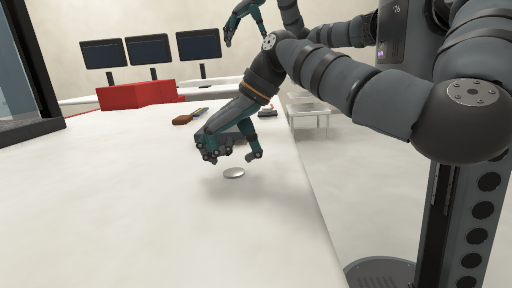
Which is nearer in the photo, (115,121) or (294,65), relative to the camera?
(294,65)

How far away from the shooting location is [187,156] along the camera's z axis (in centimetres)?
60.1

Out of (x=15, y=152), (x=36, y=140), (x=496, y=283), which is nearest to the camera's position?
(x=15, y=152)

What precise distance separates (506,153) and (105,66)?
11.317 ft

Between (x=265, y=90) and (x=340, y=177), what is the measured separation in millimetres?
1908

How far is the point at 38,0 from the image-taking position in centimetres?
423.1

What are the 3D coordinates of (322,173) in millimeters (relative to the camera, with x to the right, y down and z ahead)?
(605, 269, 2216)

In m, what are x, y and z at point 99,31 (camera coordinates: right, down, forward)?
(-2.793, -2.008, 4.345)

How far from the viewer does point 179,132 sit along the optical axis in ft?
2.79

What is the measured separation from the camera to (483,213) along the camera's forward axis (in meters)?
0.58

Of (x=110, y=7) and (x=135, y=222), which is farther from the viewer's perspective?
(x=110, y=7)

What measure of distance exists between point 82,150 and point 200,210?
578mm

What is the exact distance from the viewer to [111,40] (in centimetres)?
279.8

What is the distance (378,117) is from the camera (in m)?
0.25

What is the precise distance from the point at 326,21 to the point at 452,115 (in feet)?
14.99

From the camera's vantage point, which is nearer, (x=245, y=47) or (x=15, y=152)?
(x=15, y=152)

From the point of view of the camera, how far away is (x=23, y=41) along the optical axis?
0.95 meters

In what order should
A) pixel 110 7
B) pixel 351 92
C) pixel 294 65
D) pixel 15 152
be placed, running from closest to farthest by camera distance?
1. pixel 351 92
2. pixel 294 65
3. pixel 15 152
4. pixel 110 7

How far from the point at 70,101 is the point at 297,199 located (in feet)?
10.21

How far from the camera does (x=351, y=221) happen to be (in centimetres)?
153.3

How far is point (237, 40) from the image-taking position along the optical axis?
4.30 meters

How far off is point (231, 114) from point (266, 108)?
0.58 meters

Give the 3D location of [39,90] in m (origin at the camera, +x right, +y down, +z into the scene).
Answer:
(-0.892, -0.220, 1.003)
